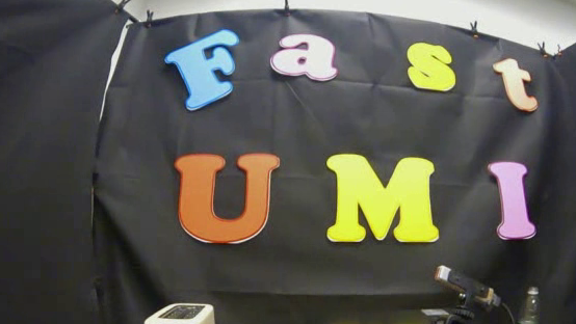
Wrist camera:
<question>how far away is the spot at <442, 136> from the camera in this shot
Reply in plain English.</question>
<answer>The distance between the camera and the spot at <442, 136> comes out to 98.0 centimetres.</answer>
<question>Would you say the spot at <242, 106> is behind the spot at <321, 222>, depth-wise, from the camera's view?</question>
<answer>yes</answer>
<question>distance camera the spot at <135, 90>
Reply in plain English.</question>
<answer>The range from the camera to the spot at <135, 90> is 100.0 centimetres.</answer>
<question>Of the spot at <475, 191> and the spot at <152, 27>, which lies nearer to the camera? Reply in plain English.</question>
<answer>Of the spot at <475, 191> and the spot at <152, 27>, nearest the camera position is the spot at <475, 191>.</answer>
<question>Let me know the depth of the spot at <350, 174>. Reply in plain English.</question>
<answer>From the viewpoint of this photo, the spot at <350, 174> is 92.7 centimetres away.</answer>
